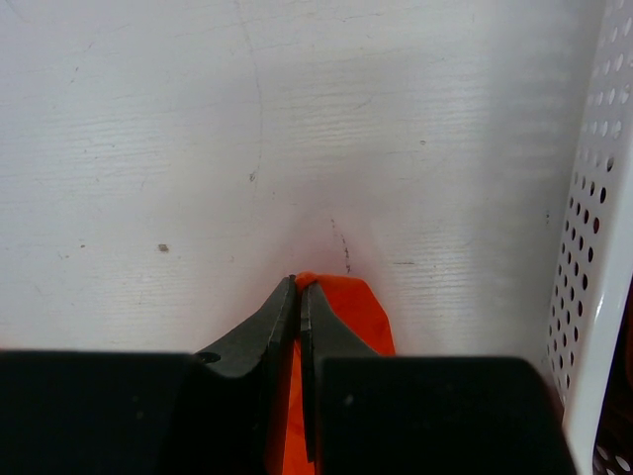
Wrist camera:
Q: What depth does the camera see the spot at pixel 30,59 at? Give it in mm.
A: 211 millimetres from the camera.
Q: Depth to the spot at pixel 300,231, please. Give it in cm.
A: Looks like 21.9 centimetres.
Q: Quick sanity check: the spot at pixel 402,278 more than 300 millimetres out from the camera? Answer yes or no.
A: No.
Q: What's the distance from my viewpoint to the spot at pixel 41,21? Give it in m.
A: It's about 0.204 metres away.
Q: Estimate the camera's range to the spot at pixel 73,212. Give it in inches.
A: 9.3 inches, roughly.
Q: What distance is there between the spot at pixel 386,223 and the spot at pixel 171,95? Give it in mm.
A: Around 134 millimetres.
